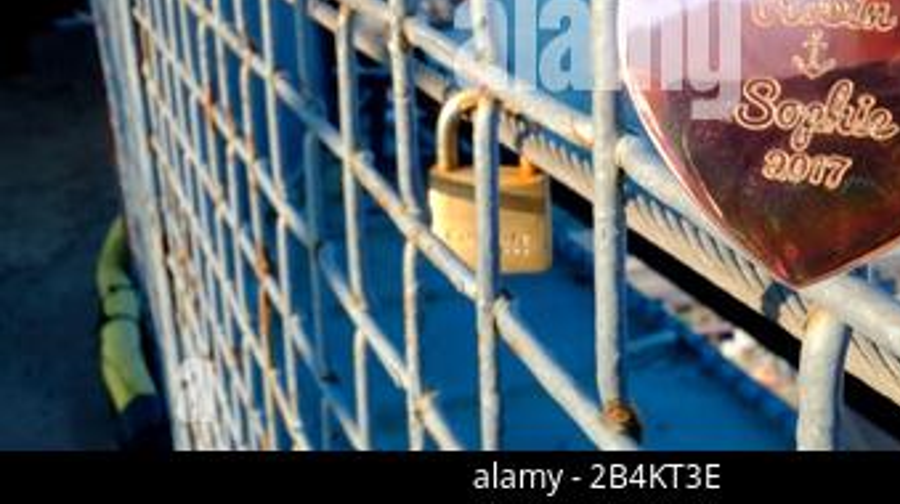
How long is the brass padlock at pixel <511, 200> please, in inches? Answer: 1.7 inches
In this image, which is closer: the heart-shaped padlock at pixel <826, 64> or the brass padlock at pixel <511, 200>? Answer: The heart-shaped padlock
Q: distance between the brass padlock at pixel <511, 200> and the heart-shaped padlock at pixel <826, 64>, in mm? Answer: 173 millimeters
